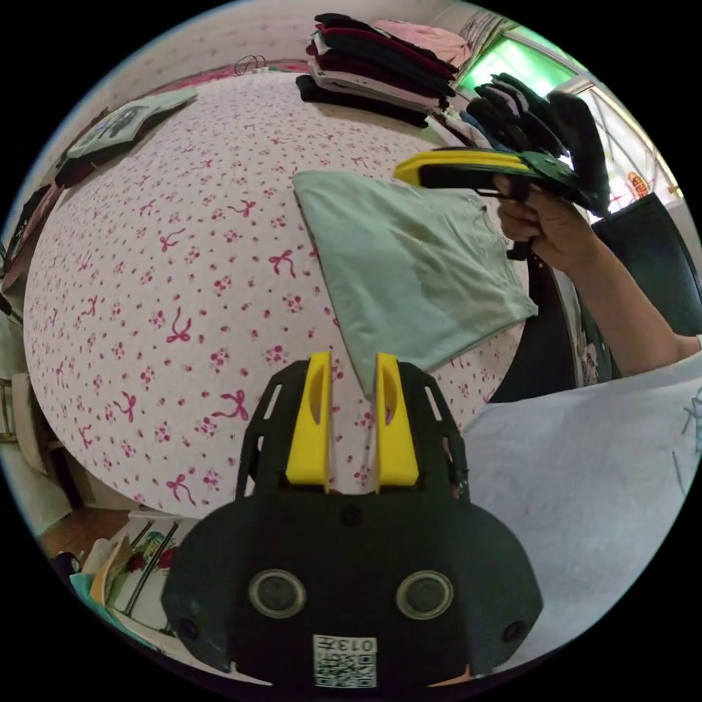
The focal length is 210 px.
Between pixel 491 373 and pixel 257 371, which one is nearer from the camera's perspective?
pixel 257 371

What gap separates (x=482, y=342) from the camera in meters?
0.28

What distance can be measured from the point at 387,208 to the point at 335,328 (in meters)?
0.18

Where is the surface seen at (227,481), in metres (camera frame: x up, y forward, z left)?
(-0.120, 0.154, 0.122)

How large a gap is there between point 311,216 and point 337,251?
0.182 ft

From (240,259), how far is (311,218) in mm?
90

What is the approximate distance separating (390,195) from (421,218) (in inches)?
2.15

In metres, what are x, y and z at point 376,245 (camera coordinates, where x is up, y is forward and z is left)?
(0.124, 0.209, -0.024)

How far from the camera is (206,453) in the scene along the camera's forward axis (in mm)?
152

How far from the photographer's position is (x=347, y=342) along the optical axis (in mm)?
207

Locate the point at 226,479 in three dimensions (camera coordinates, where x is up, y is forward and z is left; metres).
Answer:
(-0.117, 0.154, 0.123)

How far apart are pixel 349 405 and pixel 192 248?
0.25 m

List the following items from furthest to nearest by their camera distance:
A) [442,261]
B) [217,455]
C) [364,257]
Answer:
[442,261], [364,257], [217,455]

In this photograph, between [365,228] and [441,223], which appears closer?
[365,228]

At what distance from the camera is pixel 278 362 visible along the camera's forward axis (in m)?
0.19

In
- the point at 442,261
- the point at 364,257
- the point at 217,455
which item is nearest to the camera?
the point at 217,455

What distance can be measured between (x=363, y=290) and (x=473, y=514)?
0.651 feet

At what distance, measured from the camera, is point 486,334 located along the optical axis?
27.0 cm

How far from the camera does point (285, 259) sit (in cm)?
20.2

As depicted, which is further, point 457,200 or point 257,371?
point 457,200

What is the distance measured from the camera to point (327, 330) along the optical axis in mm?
207

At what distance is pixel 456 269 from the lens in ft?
0.85

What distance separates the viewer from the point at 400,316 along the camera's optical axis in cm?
22.0
